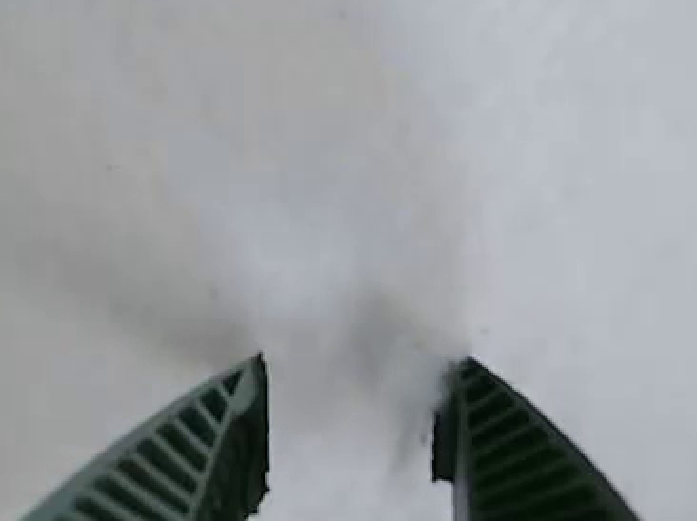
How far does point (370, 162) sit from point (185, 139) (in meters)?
0.027

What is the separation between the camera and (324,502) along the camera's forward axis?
14.5 cm

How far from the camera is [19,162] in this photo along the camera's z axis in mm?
122

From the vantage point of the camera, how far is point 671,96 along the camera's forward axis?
0.128 m

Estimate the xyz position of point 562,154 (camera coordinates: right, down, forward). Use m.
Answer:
(0.032, -0.016, 0.129)

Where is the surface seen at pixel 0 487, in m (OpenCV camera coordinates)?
(-0.056, 0.037, 0.138)

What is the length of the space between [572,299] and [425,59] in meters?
0.045

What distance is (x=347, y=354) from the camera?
0.447ft

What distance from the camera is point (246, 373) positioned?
0.407 feet

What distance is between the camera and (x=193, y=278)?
0.130 metres

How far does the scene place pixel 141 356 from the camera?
13.3cm

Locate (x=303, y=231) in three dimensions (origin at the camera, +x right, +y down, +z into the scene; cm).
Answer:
(-0.7, -0.4, 12.9)

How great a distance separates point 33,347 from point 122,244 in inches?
0.86

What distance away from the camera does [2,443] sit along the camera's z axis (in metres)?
0.136

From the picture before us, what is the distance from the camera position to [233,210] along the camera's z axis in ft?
0.417

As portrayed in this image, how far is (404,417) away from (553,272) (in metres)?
0.033

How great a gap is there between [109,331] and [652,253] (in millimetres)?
85

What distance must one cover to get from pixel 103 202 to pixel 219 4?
3.3cm
